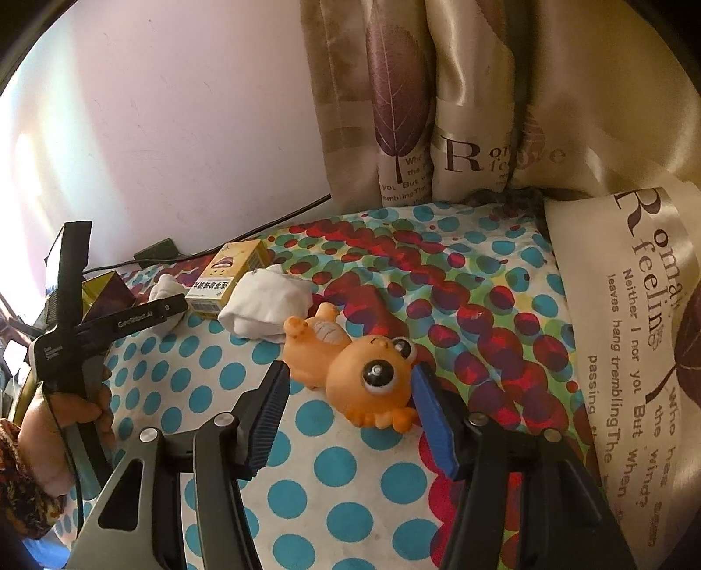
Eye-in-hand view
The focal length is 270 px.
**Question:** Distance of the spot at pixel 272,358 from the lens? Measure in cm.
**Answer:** 18.9 centimetres

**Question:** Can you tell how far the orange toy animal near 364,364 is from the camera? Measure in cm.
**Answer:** 12.2 centimetres

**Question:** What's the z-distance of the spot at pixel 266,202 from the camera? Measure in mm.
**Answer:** 311 millimetres

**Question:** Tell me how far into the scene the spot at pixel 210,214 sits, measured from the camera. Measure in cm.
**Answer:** 31.7 centimetres

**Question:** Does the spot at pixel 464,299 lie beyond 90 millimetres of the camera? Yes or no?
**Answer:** yes

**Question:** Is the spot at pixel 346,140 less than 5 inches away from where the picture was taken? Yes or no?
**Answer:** no

